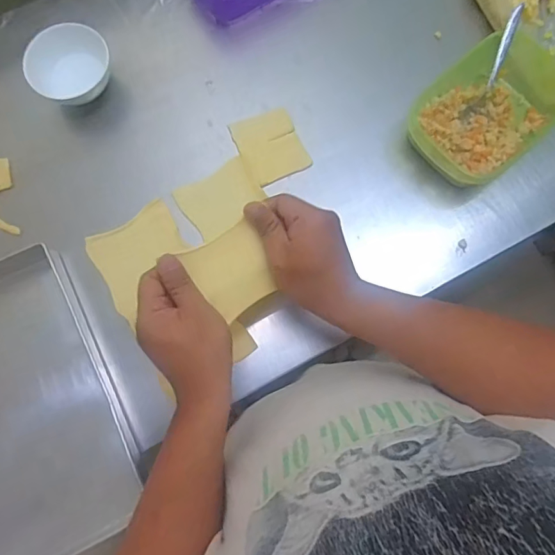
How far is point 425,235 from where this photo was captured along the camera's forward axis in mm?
583

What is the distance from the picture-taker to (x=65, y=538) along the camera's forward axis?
506mm

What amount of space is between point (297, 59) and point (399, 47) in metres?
0.140

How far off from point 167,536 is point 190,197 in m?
0.362

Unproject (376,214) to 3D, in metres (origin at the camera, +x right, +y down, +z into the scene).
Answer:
(0.123, -0.081, 0.586)

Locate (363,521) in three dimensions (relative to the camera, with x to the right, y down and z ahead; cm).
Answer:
(4.9, 13.6, 27.3)

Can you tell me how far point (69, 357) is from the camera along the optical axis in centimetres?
54.8

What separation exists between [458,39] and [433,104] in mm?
129

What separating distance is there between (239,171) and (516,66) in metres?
0.384

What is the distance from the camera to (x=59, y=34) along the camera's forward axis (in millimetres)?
553

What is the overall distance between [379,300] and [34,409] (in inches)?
15.73

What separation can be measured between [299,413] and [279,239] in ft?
0.495

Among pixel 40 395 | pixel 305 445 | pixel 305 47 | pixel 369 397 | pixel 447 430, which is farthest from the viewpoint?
pixel 305 47

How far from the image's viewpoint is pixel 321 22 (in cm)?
62.3

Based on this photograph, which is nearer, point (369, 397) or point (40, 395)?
point (369, 397)

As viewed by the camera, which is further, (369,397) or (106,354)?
(106,354)

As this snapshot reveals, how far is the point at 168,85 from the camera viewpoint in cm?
61.4

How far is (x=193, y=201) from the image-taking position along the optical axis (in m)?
0.582

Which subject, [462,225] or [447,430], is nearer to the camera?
[447,430]

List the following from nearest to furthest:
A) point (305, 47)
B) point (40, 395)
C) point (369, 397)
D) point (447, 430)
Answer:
point (447, 430) → point (369, 397) → point (40, 395) → point (305, 47)

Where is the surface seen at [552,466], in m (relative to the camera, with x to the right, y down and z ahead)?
(0.137, 0.093, 0.239)

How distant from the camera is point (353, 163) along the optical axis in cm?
59.2

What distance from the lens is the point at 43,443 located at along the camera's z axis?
532mm
